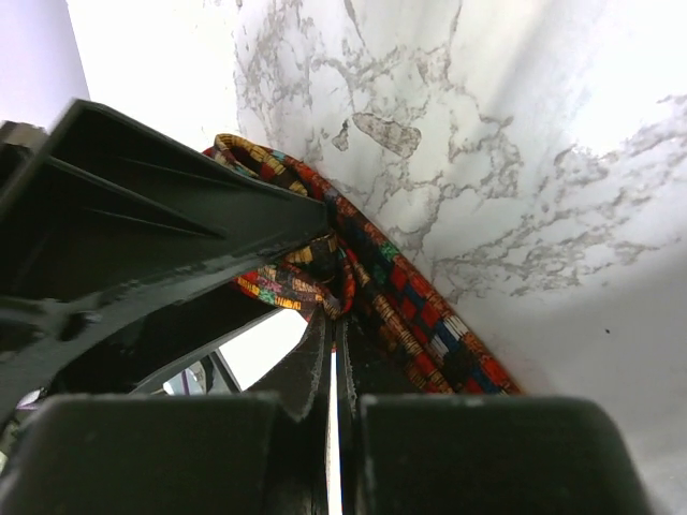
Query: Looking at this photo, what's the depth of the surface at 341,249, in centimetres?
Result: From the lens, the surface at 341,249 is about 13.8 cm away.
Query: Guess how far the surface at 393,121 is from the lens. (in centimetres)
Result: Looking through the camera, the surface at 393,121 is about 11.2 cm away.
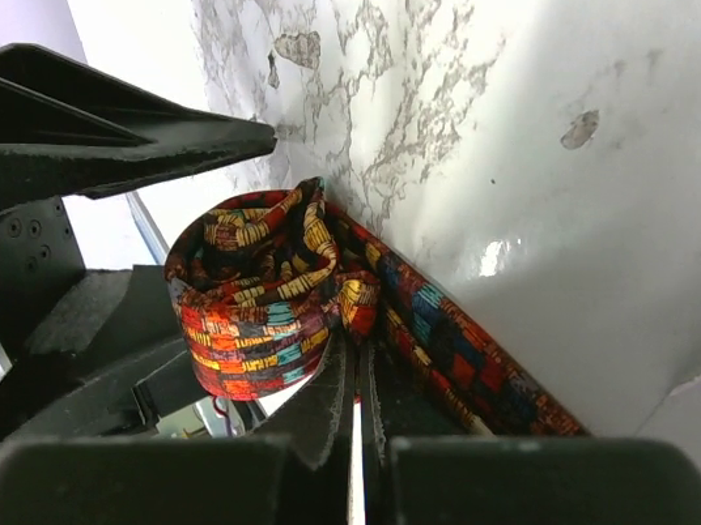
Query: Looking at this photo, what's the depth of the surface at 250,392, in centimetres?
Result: From the lens, the surface at 250,392 is about 14.8 cm away.
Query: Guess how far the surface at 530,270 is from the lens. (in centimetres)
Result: Looking through the camera, the surface at 530,270 is about 8.9 cm away.
